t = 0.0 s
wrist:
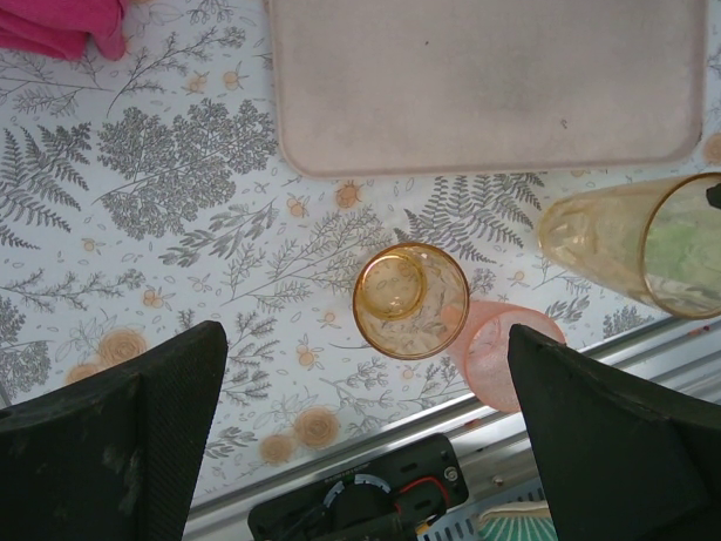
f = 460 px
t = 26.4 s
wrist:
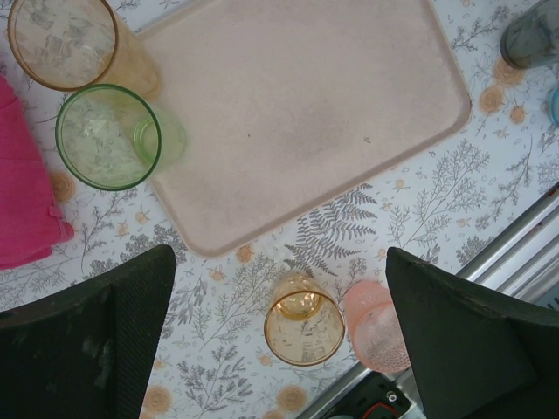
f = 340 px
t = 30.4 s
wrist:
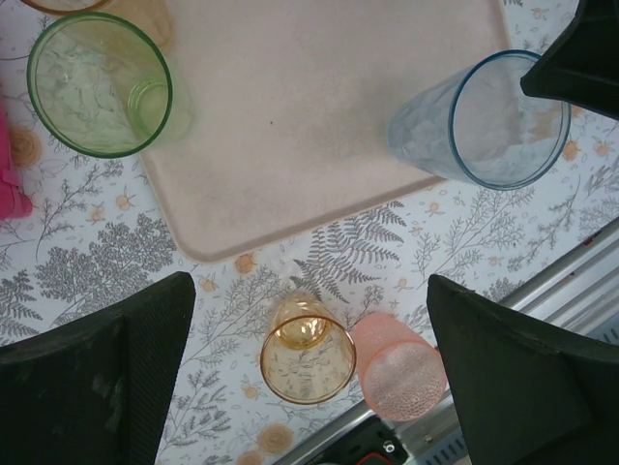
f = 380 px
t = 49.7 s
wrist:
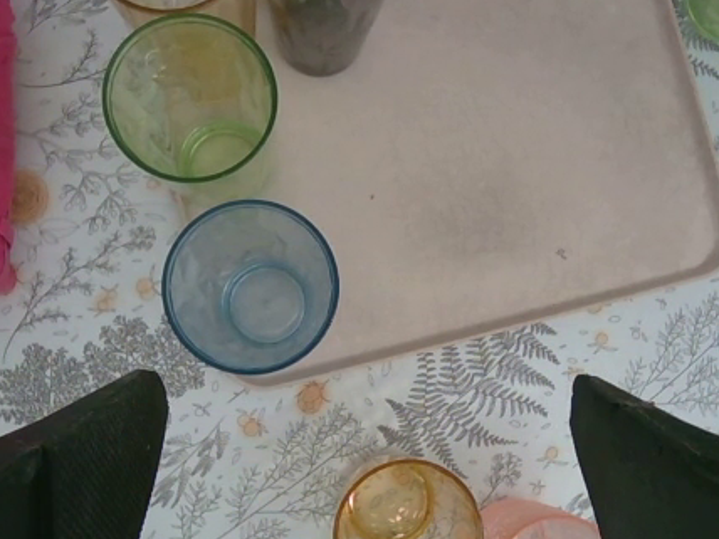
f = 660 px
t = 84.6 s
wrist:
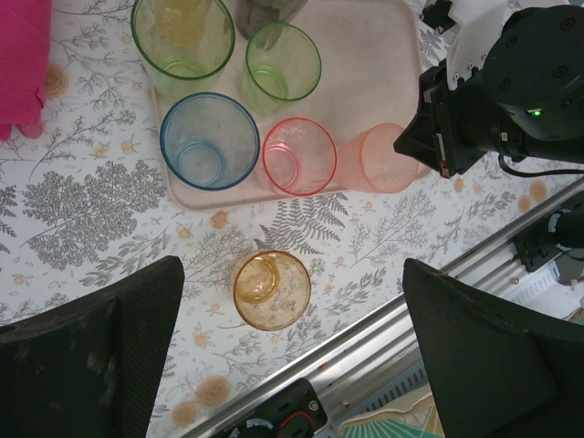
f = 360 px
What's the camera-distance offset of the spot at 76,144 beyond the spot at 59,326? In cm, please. 31.9 cm
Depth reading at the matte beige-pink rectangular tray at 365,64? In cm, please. 50.6 cm
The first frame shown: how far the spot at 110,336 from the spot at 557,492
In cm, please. 38.4 cm
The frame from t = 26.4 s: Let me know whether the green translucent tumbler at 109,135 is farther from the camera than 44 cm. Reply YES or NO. NO
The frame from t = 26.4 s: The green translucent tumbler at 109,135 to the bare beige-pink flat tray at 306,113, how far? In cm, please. 21.5 cm
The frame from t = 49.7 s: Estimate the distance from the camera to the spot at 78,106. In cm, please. 45.9 cm
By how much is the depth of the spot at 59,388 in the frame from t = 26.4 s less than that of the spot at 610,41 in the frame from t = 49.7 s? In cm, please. 42.3 cm
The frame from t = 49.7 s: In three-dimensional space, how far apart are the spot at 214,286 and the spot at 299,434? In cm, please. 11.9 cm
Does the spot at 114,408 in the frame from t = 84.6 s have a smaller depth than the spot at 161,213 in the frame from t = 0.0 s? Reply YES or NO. YES
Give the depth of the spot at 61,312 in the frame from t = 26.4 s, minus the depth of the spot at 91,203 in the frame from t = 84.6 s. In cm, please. -32.3 cm
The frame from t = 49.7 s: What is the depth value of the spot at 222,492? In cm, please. 43.4 cm
